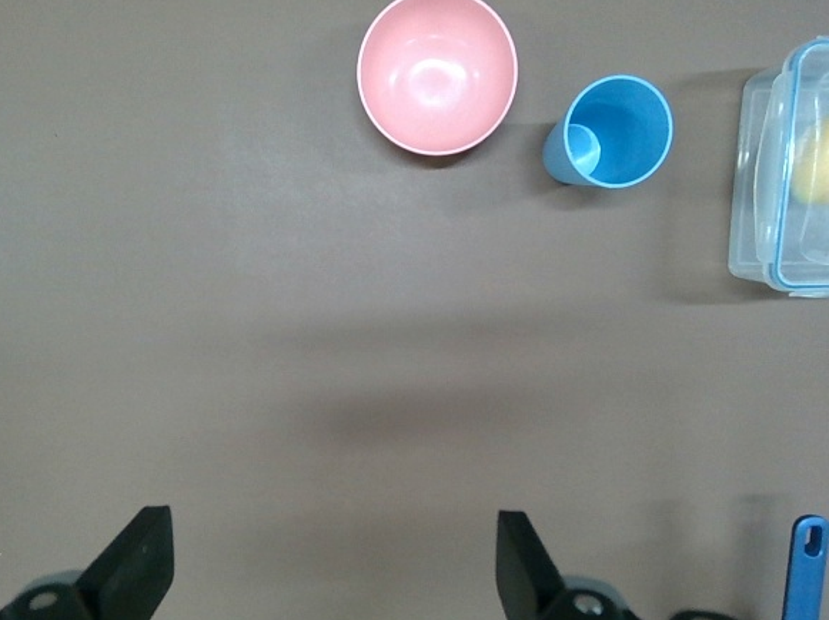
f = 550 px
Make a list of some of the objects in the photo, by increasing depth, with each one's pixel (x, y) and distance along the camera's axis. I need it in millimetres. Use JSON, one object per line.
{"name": "clear plastic container", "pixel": [779, 225], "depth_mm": 456}
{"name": "blue plastic cup", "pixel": [618, 130], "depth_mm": 479}

